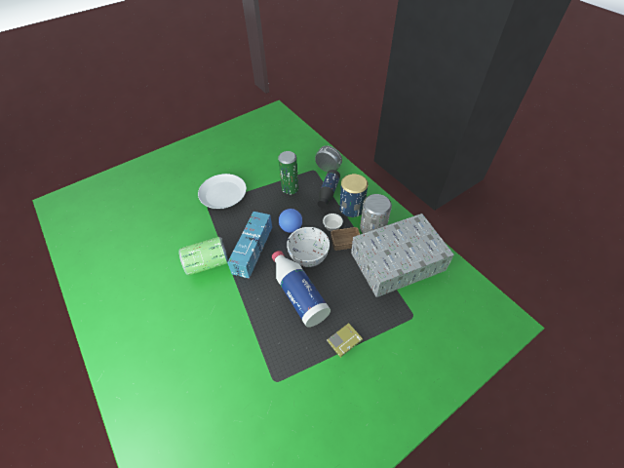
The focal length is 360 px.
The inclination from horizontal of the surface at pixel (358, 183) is 0°.
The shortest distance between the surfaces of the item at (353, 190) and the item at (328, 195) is 2.8 cm.
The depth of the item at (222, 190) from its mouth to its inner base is 1.5 cm.
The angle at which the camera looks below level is 53°.
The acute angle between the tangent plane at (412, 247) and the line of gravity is 90°.
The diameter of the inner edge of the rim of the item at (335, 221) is 4.9 cm.
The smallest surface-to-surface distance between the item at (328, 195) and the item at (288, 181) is 7.1 cm.
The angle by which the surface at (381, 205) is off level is 0°.
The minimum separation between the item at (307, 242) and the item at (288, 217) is 1.4 cm.
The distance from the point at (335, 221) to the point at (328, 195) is 8.4 cm.
